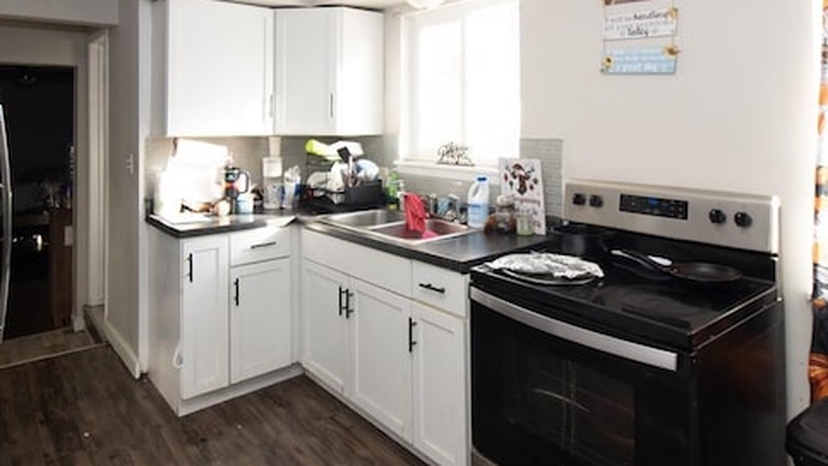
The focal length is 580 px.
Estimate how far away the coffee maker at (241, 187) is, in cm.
322.7
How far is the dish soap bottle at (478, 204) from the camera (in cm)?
268.2
